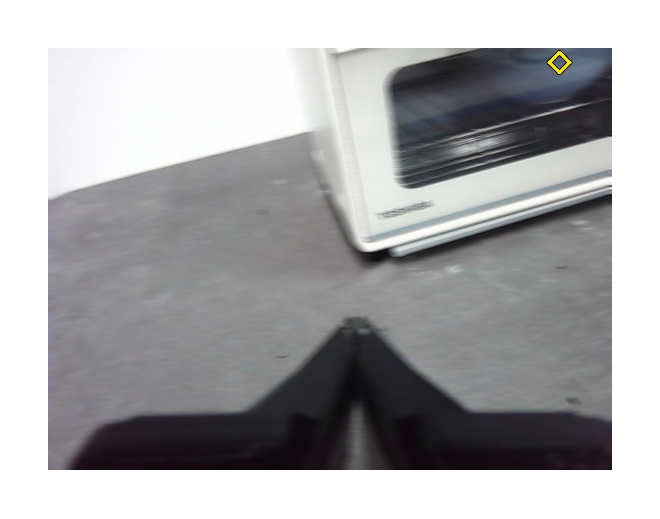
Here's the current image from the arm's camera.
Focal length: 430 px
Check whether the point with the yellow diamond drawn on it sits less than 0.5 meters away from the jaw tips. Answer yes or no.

yes

